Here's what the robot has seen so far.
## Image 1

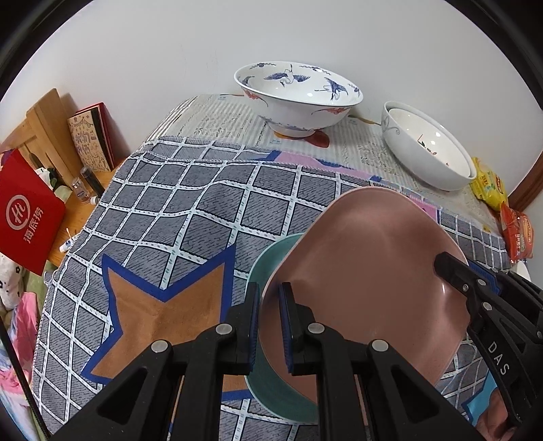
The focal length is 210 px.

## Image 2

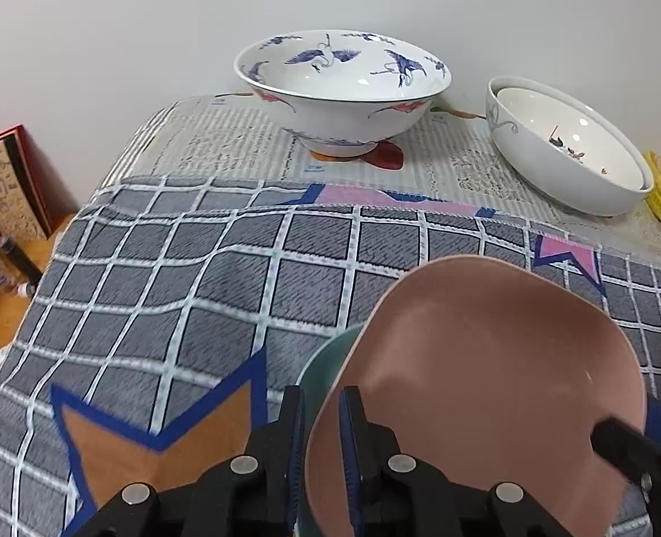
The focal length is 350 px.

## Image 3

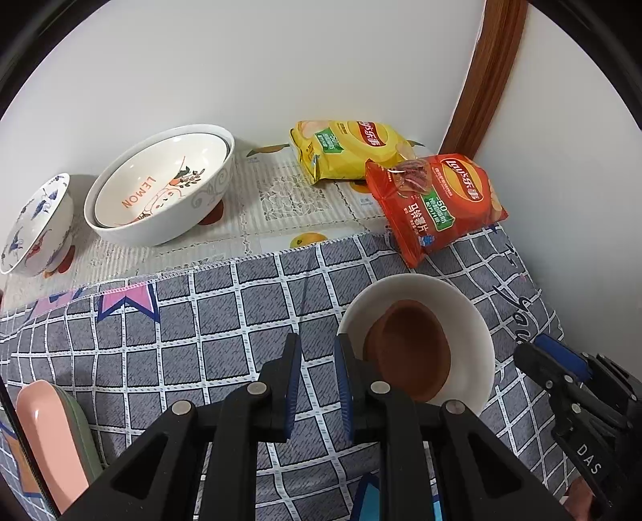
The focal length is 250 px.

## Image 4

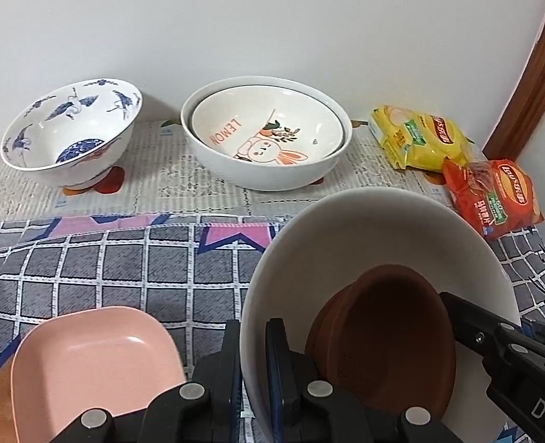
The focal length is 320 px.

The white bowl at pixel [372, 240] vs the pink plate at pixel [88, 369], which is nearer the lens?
The white bowl.
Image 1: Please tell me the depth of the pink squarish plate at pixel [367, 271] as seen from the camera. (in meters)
0.141 meters.
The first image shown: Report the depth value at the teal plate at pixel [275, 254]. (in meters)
0.154 meters.
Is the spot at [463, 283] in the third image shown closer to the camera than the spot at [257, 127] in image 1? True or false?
True.
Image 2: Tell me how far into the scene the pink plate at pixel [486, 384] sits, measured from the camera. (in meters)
0.143 meters.
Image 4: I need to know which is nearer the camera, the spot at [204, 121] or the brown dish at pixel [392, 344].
The brown dish at pixel [392, 344].
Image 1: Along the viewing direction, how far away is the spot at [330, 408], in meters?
0.042 meters.
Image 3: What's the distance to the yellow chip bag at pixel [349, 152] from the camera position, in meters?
0.271 meters.
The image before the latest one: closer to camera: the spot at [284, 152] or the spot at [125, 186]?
The spot at [125, 186].
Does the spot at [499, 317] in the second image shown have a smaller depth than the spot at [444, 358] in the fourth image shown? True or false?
False.
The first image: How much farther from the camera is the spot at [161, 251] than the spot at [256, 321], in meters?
0.066 meters.
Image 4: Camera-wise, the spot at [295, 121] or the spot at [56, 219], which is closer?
The spot at [56, 219].
